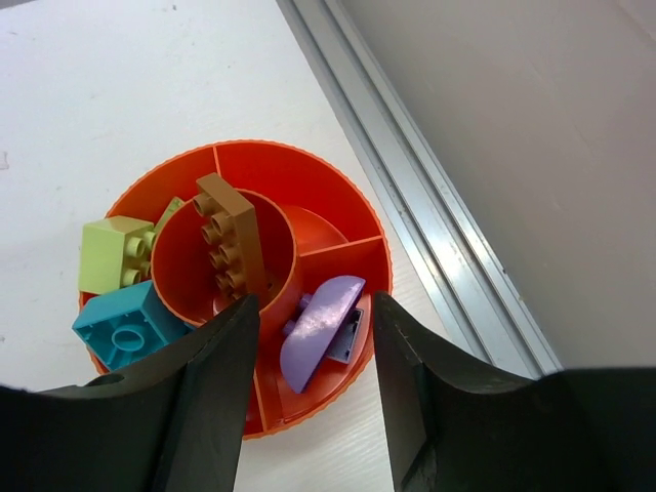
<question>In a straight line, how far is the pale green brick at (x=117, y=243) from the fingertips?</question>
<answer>Around 9.9 cm to the pale green brick at (x=117, y=243).</answer>
